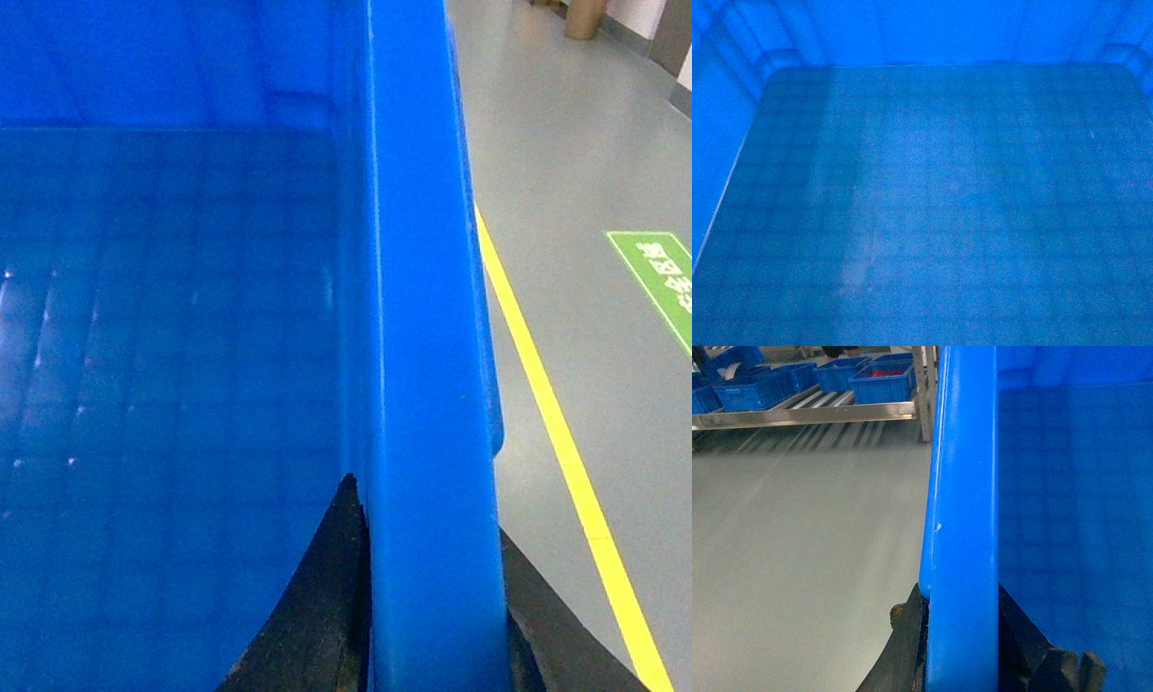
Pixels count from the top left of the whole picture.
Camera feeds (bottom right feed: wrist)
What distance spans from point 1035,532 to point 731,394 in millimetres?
2361

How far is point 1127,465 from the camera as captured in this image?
237mm

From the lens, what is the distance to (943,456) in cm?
7.8

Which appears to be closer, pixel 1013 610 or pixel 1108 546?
pixel 1013 610

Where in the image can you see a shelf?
(807, 415)

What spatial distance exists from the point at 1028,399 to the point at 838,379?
2260 millimetres

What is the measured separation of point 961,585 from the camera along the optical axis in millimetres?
68

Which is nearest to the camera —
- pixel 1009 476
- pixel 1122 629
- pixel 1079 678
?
pixel 1079 678

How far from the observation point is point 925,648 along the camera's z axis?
68mm

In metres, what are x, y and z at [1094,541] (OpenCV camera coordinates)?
(0.124, 0.011, 0.221)

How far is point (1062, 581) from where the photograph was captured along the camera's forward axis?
0.700 ft

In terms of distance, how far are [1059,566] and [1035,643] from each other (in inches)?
6.67

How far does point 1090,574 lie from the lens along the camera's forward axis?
0.213 m

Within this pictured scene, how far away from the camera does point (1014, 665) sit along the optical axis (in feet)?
0.221

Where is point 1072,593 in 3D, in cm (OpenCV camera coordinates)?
(10.2, 4.9, 21.0)

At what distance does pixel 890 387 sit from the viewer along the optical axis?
5.527 feet

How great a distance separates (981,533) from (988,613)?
0.019 m

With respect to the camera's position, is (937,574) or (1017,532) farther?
(1017,532)
